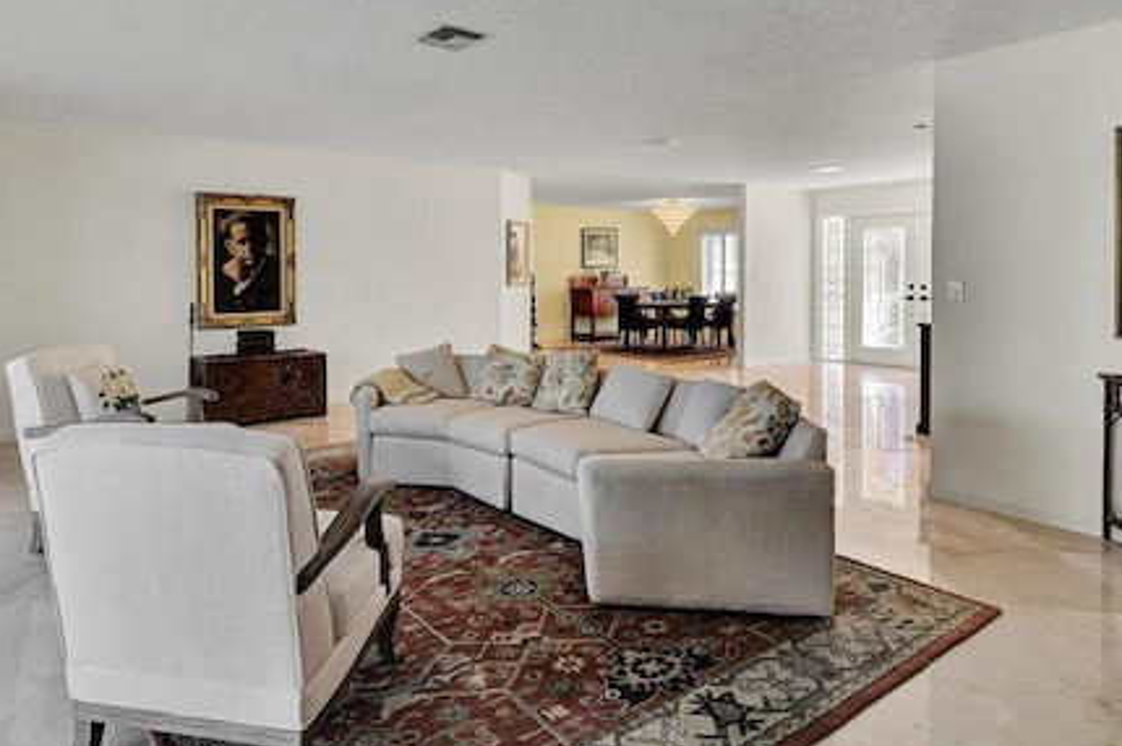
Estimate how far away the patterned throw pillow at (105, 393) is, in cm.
378.9
